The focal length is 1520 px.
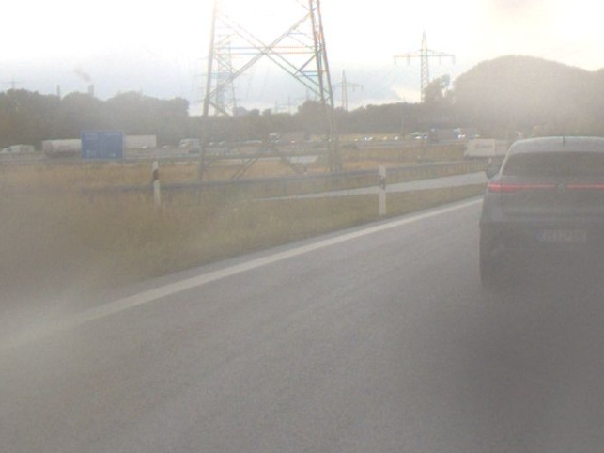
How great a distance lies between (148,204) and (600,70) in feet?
53.0

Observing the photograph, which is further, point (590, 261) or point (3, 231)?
point (3, 231)

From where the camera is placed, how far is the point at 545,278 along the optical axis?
14.6 m

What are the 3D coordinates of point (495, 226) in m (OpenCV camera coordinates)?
(1.88, 0.01, 14.73)

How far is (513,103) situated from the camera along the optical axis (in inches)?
575

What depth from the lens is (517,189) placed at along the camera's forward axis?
48.3ft

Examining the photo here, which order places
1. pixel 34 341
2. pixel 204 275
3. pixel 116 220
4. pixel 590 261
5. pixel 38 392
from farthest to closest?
pixel 116 220 → pixel 204 275 → pixel 590 261 → pixel 34 341 → pixel 38 392

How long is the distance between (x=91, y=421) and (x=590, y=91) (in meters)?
7.73

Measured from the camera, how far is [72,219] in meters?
26.7

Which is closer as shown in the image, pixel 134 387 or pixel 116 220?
pixel 134 387

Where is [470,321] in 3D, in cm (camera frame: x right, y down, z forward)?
(142, 77, 1278)

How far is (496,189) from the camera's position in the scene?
48.3 ft

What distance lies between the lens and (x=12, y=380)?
9.68m

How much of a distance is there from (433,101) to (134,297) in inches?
134

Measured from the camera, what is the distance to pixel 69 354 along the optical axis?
1088 cm

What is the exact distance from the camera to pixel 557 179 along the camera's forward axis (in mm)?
14619

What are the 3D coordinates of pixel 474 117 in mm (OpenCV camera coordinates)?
(1694, -1009, 14764)

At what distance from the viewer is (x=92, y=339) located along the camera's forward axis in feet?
37.9

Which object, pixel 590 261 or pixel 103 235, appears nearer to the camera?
pixel 590 261

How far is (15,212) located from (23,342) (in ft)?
41.1

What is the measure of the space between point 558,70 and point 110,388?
6910 mm

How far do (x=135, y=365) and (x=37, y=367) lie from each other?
2.07 ft

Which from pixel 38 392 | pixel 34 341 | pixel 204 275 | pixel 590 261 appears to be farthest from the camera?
pixel 204 275
